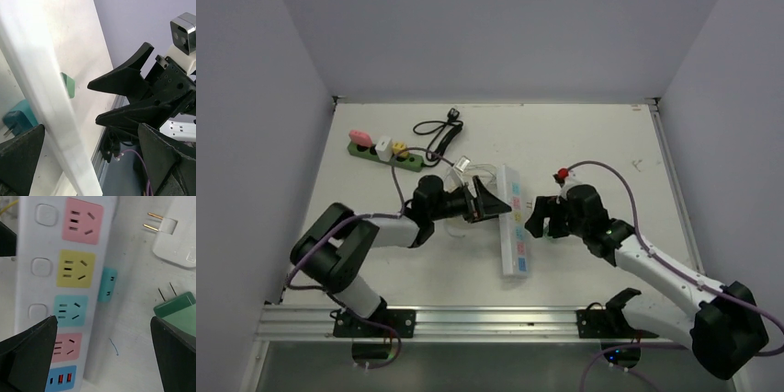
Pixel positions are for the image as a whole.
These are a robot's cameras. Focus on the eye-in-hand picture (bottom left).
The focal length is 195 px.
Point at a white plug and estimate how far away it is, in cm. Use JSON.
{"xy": [190, 230], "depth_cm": 18.8}
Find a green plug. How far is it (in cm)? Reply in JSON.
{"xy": [182, 315], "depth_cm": 18.6}
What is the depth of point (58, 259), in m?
0.160
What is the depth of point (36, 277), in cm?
15.8
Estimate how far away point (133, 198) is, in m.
0.222
